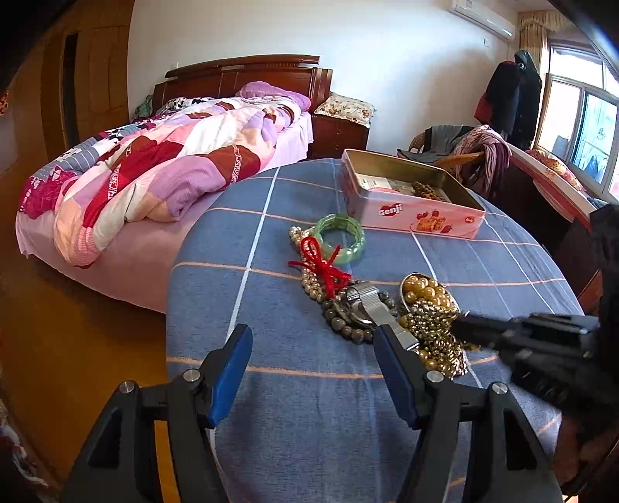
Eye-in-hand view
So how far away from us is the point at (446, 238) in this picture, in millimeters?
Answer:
279 millimeters, roughly.
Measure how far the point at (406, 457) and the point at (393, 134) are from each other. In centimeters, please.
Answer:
About 269.0 centimeters, straight-line.
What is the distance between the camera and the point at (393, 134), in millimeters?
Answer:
It's 2158 millimeters away.
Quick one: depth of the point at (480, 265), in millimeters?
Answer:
245 millimeters, roughly.
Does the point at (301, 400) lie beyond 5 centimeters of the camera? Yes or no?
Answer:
yes
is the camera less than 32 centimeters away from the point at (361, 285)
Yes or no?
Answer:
yes
